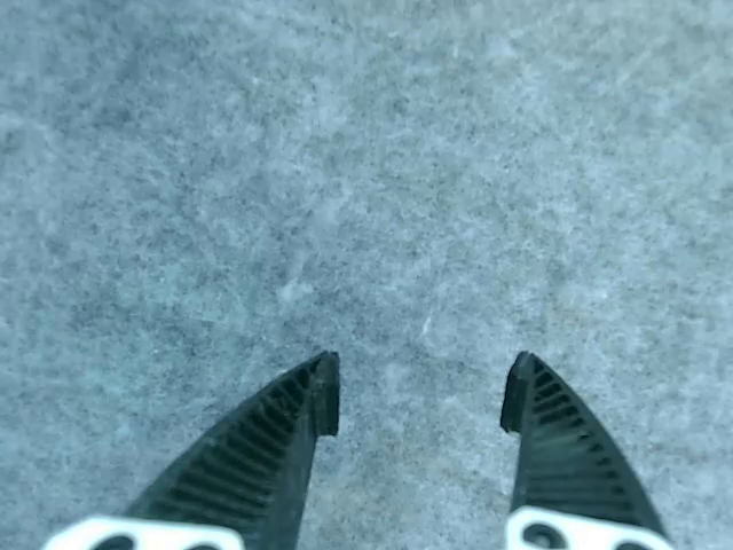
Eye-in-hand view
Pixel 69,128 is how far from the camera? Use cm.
About 14.1 cm from the camera.
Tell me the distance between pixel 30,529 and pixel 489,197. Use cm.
Straight line: 14.8 cm.
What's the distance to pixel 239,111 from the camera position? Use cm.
14.1 cm from the camera.
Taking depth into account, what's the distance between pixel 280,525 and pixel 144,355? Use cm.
7.2 cm or so.
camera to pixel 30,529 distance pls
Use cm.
The camera is 13.2 cm from pixel 30,529.
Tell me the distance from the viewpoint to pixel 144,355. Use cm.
The depth is 13.6 cm.
